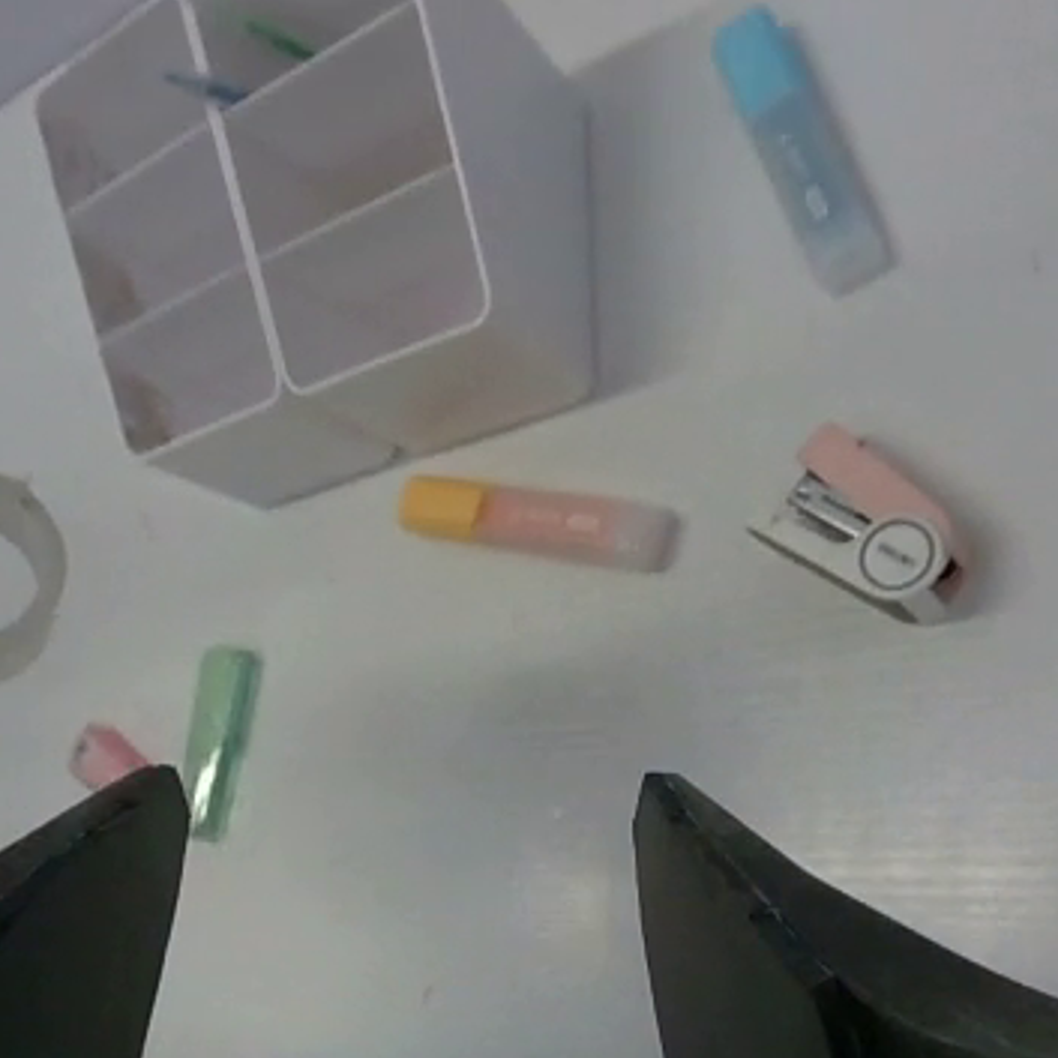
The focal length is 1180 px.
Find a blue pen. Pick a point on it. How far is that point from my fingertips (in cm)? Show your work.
Where the fingertips would meet: at (402, 805), depth ≈ 14.9 cm
Blue pen: at (759, 61), depth ≈ 41.1 cm
Ahead = object depth − fingertip depth = 41.1 − 14.9 = 26.2 cm
Right of the fingertips ≈ 11.5 cm
Down from the fingertips ≈ -22.8 cm
Straight-line distance = √(ahead² + right² + down²) = √(26.2² + 11.5² + (-22.8)²) = 36.6 cm
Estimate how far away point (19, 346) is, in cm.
71.3
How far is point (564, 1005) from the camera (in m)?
0.393
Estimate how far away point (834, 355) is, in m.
0.387
